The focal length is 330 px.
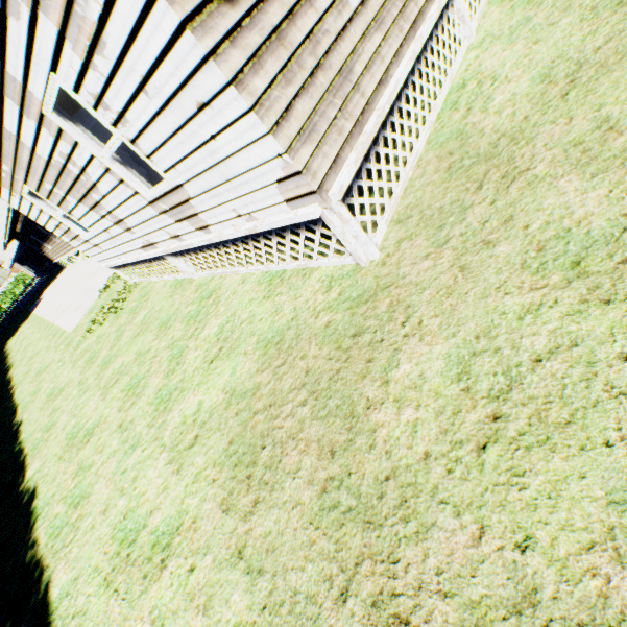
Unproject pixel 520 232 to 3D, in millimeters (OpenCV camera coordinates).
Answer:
(1918, -762, 3114)

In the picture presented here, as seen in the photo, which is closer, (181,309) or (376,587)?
(376,587)

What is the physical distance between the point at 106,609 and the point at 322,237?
5.29 meters

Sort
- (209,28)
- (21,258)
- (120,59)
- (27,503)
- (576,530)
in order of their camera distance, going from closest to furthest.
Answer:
(576,530)
(209,28)
(120,59)
(27,503)
(21,258)

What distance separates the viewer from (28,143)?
5252 mm

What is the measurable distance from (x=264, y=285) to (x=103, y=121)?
298 centimetres

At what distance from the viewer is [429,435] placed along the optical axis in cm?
262

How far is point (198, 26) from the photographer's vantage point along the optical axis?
2.47 meters

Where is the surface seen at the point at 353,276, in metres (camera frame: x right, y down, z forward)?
(0.50, -0.47, 4.25)

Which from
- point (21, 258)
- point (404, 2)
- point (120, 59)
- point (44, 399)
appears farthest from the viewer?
point (21, 258)

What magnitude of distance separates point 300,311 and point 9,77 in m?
4.52

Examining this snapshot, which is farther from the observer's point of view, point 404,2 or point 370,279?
point 404,2

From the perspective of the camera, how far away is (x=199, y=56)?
102 inches

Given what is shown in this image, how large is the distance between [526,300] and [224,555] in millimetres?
3492

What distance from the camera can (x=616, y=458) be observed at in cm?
193

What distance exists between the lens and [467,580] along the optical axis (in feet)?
6.66

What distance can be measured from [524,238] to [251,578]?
3805 mm

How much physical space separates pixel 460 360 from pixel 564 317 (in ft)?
2.59

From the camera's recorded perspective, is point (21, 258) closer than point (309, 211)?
No

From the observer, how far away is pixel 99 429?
6.42 meters

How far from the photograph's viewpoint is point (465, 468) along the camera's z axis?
7.70 feet

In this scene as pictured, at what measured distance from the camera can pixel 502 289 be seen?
291 centimetres

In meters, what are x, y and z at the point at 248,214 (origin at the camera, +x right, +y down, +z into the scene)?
(-0.85, -1.30, 4.31)
